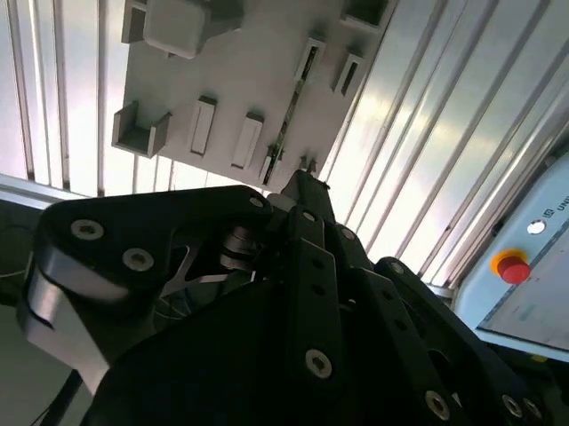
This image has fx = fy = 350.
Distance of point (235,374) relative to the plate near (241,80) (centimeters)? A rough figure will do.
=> Just about 30 centimeters.
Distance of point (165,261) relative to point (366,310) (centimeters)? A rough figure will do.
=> Just about 5 centimeters.
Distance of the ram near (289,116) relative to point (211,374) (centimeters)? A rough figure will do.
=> Just about 30 centimeters.
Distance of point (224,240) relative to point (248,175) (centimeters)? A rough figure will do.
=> Just about 26 centimeters.
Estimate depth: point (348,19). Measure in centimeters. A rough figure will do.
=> Depth: 26 centimeters.
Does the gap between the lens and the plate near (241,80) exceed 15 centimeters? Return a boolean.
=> True
